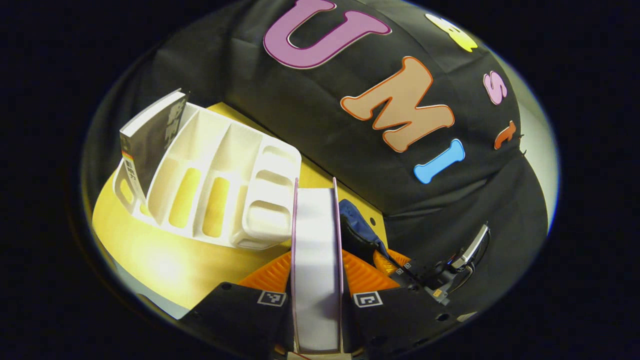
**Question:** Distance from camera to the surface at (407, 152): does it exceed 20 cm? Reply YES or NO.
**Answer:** YES.

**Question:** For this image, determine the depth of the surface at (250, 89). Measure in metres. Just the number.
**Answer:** 0.413

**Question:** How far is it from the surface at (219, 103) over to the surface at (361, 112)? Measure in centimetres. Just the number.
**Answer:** 55.1

